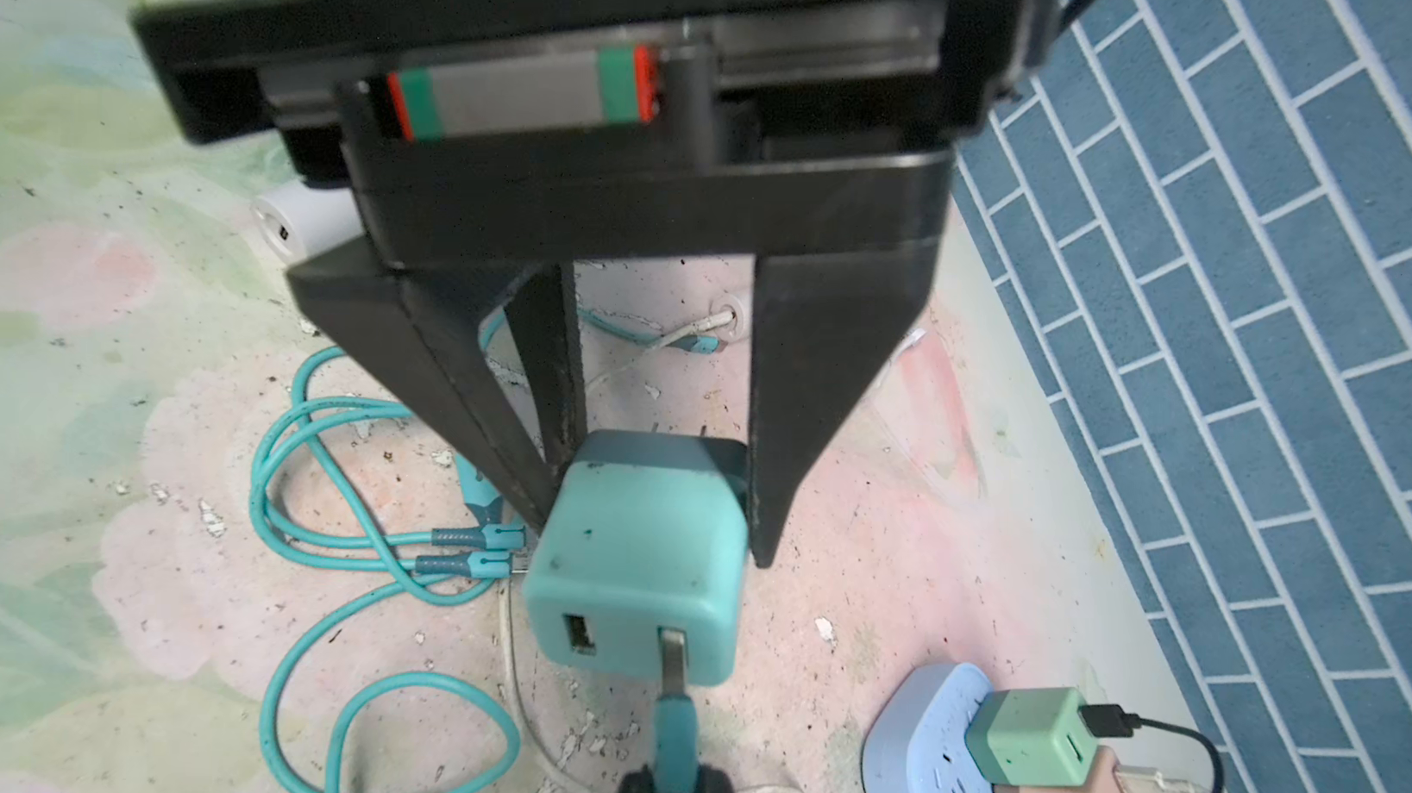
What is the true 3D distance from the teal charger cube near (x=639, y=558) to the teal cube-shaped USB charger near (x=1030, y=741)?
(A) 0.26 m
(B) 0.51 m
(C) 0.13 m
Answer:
A
